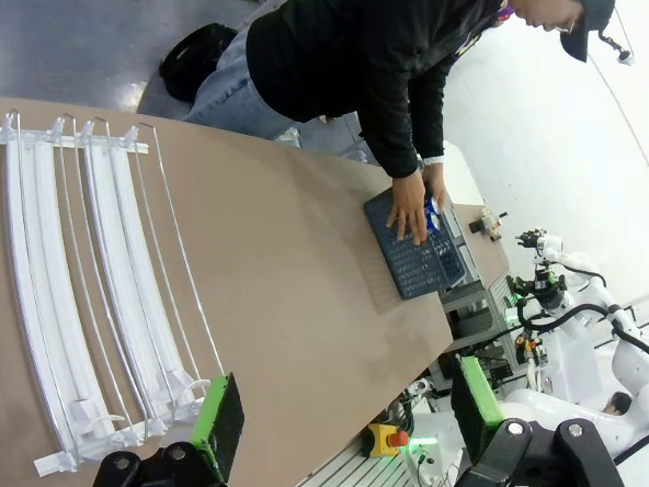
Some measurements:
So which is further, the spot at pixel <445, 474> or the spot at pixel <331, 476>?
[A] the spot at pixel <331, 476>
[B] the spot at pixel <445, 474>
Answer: B
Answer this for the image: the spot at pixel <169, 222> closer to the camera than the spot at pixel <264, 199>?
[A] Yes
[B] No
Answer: A
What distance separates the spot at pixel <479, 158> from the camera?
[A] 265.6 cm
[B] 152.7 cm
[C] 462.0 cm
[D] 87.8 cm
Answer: C
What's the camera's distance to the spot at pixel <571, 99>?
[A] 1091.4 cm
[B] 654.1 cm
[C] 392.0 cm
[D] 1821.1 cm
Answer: C
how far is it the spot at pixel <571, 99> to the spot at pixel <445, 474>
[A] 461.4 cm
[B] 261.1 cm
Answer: A
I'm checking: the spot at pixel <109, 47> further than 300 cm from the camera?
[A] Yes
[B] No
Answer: B
